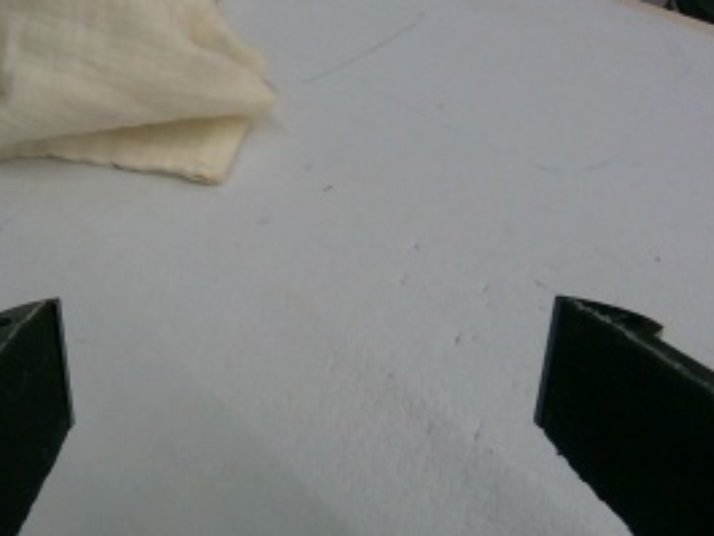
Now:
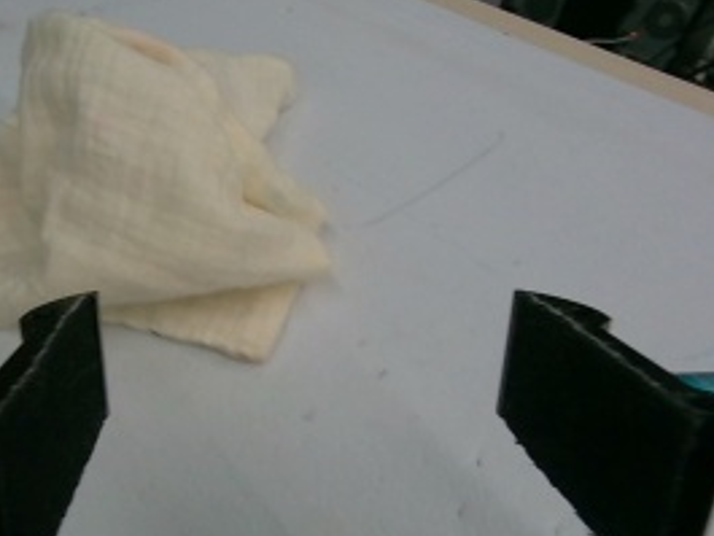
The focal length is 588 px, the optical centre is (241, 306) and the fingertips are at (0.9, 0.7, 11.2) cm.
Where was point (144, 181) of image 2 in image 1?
[98, 10]
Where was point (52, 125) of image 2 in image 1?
out of view
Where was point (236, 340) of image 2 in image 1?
[194, 163]
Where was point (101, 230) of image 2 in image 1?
[60, 57]
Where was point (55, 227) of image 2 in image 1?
[15, 59]
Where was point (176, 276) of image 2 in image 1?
[134, 98]
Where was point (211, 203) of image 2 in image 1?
[163, 28]
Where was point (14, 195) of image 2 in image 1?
out of view
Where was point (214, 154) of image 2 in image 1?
out of view
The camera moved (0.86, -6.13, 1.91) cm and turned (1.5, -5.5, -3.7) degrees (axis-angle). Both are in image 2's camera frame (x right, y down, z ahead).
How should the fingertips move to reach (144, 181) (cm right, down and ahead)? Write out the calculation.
In image 1: (98, 10)
Lens distortion: small
With the camera's turn undone = (98, 10) rotated by (-1.5, 5.5, 3.7) degrees = (176, 27)
Shift in y = 27 - 181 = -154 px
Pixels from centre = 27 - 306 = -279 px
Depth = (focal length · move down - pixels from centre · move ahead) / shift = (588 · (-6.13) - (-279) · 1.91) / (-154) = (-3604.44 - (-532.89)) / (-154) = -3071.55 / (-154) = 19.9 cm
Right of the camera = (x - centre x) · depth / focal length = (144 - 241) · 19.9 / 588 = -3.3 cm
Down from the camera = (y - centre y) · depth / focal length = (181 - 306) · 19.9 / 588 = -4.2 cm
Offset = (right, down, depth) - fingertips = (-3.3, -4.2, 19.9) - (0.9, 0.7, 11.2) = (-4.2, -4.9, 8.7) cm
Between the fingers? no
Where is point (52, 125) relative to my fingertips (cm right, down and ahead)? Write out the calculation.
In image 1: out of view, so can't triangulate
Depth by eye ≈ 20.6 cm
Right of the camera = (x - centre x) · depth / focal length = (52 - 241) · 20.6 / 588 = -6.6 cm
Down from the camera = (y - centre y) · depth / focal length = (125 - 306) · 20.6 / 588 = -6.3 cm
Offset = (right, down, depth) - fingertips = (-6.6, -6.3, 20.6) - (0.9, 0.7, 11.2) = (-7.5, -7.0, 9.4) cm
Between the fingers? no
